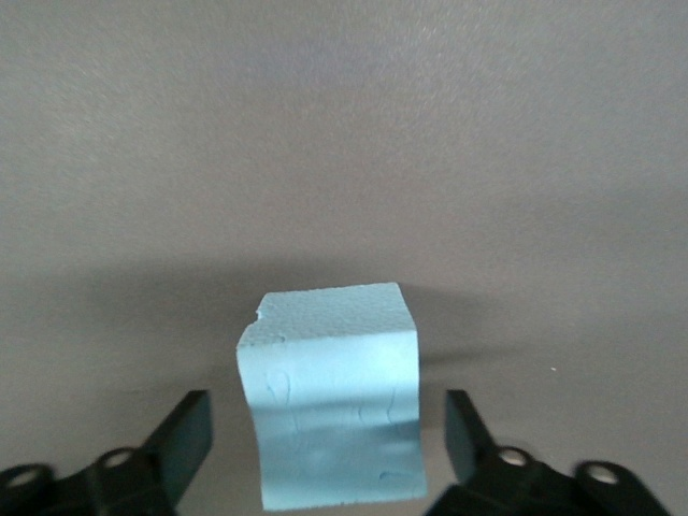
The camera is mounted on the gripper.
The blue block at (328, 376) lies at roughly 5.0 inches from the camera.
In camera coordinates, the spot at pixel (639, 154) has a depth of 6.5 inches.
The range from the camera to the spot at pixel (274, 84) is 6.1 inches.
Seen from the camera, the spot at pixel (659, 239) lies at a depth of 6.8 inches.
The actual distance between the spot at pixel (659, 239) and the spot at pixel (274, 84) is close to 6.6 inches.
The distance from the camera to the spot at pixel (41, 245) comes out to 6.6 inches.
